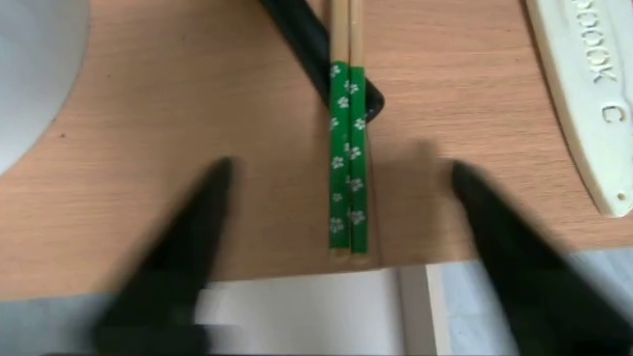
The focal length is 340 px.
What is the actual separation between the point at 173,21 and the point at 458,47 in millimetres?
146

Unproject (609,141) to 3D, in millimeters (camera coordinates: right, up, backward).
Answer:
(134, 17, -153)

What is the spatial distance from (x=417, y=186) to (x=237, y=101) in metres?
0.095

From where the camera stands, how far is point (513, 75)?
0.548 ft

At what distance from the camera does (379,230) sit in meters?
0.153

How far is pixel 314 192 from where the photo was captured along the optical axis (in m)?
0.156

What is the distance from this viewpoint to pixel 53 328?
0.869 metres

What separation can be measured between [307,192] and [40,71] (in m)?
0.121

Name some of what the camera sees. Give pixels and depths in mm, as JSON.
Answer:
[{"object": "white knife handle", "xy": [588, 93], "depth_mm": 156}]

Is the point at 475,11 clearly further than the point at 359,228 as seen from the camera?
Yes

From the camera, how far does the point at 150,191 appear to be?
15.4cm

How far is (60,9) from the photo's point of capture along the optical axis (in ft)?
0.469

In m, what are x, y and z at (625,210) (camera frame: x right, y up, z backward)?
(0.138, -0.014, -0.150)

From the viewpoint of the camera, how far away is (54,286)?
147mm

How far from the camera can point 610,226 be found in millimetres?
158

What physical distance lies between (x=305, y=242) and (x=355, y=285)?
0.425 meters
